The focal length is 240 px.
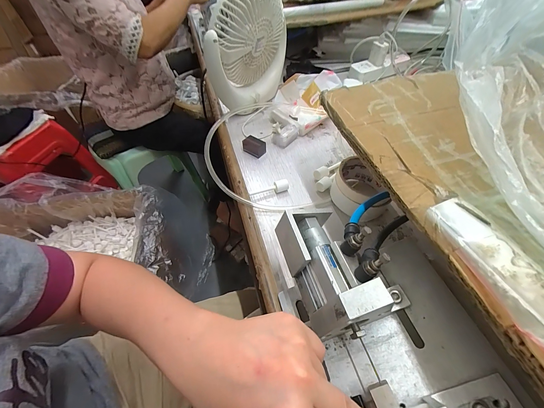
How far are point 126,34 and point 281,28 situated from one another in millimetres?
372

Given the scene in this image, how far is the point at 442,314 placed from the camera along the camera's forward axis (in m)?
0.223

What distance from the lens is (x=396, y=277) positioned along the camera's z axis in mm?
250

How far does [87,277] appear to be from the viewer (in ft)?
0.843

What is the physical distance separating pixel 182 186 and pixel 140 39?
992 millimetres

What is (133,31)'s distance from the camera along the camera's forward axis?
57.2 cm

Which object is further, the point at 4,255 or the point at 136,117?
the point at 136,117

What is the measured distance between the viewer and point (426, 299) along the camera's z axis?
23.3 cm

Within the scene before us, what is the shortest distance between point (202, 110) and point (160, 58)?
197 millimetres

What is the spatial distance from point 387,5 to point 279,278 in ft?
2.334

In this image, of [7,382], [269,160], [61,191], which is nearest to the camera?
[7,382]

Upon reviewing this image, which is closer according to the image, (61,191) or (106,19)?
(106,19)

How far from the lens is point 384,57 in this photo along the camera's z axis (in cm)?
59.0

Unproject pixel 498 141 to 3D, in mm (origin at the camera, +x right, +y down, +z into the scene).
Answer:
(167, -46, 180)

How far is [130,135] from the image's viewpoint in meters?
0.881

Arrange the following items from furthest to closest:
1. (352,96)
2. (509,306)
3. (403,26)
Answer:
(403,26) → (352,96) → (509,306)

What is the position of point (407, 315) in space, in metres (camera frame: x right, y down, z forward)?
(0.128, 0.106, 0.231)

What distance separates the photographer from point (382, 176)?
0.227 meters

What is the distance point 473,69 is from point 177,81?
0.949 metres

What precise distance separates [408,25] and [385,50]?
171 mm

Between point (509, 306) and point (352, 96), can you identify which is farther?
point (352, 96)

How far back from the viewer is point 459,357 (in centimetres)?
20.3

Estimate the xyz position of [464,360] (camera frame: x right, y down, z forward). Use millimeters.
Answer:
(159, 129, 201)
